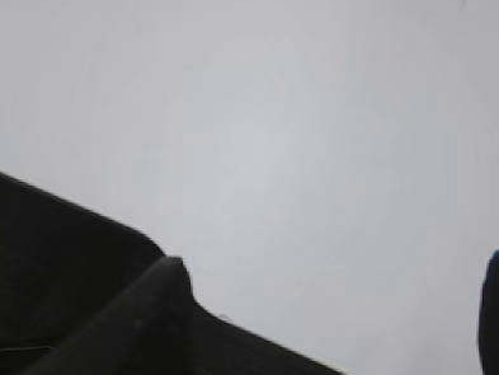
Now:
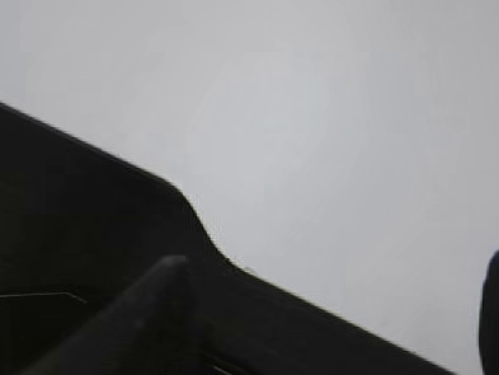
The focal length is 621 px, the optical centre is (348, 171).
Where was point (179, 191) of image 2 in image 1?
[153, 242]
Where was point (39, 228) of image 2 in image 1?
[17, 282]
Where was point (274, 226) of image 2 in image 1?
[251, 274]
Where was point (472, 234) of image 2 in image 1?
[444, 273]
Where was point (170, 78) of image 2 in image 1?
[145, 133]
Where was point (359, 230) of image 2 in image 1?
[334, 274]
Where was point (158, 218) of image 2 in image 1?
[137, 266]
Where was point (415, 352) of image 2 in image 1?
out of view
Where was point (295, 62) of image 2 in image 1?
[266, 113]
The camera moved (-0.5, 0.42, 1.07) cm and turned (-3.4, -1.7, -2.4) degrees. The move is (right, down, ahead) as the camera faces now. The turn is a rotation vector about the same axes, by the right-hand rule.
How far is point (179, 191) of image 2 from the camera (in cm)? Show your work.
Match in image 1: (153, 242)
Lens distortion: small
With the camera's turn undone = (153, 242) rotated by (3.4, 1.7, 2.4) degrees = (172, 197)
Shift in x = 172 − 179 = -7 px, too small to triangulate
Depth by eye ≈ 31.7 cm
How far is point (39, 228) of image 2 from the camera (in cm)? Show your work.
Match in image 1: (17, 282)
Lens distortion: small
With the camera's turn undone = (17, 282) rotated by (3.4, 1.7, 2.4) degrees = (39, 230)
Shift in y = 230 − 228 = 2 px, too small to triangulate
Depth by eye ≈ 98.1 cm
